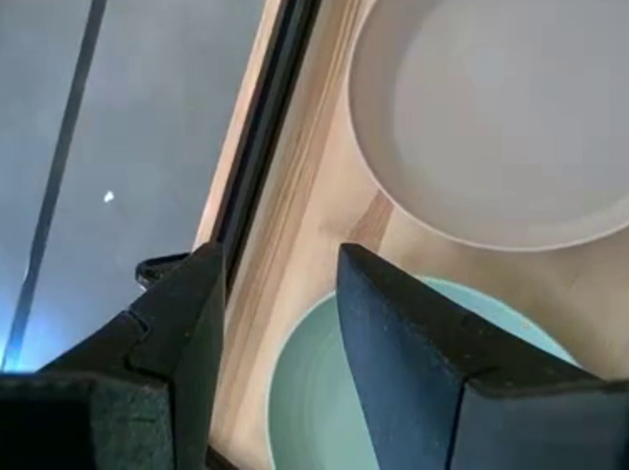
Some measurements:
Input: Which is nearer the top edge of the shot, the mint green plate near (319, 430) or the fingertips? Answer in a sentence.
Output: The fingertips are closer to the top edge than the mint green plate near (319, 430).
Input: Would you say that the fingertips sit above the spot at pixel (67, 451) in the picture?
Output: Yes.
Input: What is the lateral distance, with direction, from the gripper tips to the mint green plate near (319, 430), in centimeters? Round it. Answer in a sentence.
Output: The side offset from the fingertips to the mint green plate near (319, 430) works out to 4 centimeters to the right.
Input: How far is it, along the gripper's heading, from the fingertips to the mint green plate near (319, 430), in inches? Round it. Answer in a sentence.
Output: Counting only the direction the gripper points, the mint green plate near (319, 430) is ahead of the jaw tips by 7 inches.
